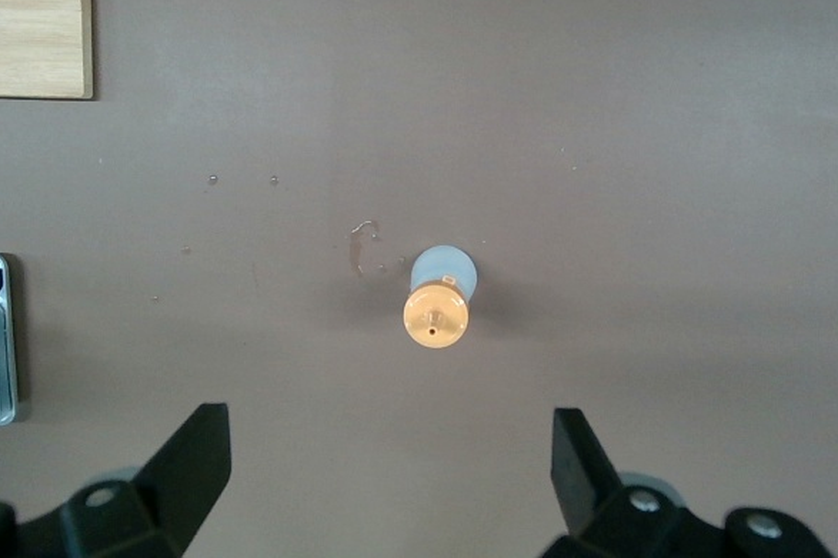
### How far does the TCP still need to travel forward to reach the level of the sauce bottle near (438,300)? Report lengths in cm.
28.1

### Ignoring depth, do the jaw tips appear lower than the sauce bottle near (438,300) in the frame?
yes

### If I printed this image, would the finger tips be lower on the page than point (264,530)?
no

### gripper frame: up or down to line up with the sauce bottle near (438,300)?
down

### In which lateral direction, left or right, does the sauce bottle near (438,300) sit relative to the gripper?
right

